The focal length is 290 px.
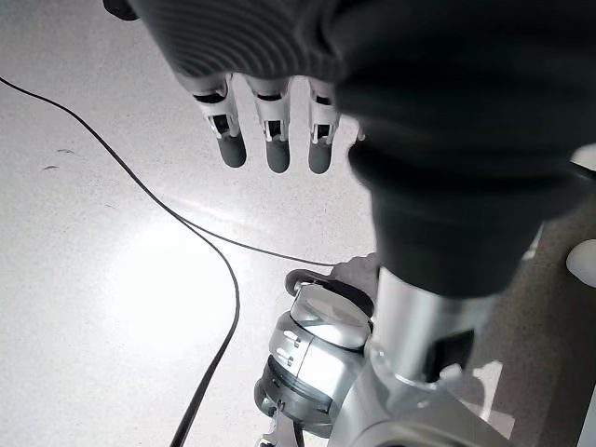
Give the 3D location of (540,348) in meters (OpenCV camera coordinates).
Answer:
(0.500, 0.211, 0.581)

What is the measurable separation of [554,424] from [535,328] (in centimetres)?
19.2

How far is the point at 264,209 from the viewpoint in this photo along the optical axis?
0.618m

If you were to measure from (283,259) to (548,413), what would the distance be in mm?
618

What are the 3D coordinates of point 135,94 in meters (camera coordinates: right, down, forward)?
(-0.356, -0.338, 0.649)

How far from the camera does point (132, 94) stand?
0.650 meters

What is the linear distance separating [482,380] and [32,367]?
3.220 ft

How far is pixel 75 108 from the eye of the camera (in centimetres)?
66.2

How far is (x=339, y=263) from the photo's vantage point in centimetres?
60.2

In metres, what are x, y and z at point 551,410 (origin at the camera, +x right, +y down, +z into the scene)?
(0.517, 0.332, 0.572)

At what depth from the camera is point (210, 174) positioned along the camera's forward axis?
63.0 centimetres

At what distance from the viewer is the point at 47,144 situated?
0.662 meters

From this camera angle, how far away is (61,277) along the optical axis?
64.7 cm

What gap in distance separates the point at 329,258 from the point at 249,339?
0.242m

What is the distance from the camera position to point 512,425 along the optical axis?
57.5 centimetres

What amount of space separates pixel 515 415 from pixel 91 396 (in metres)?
0.892

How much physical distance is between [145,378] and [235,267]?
30.7 centimetres

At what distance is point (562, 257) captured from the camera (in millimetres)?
588
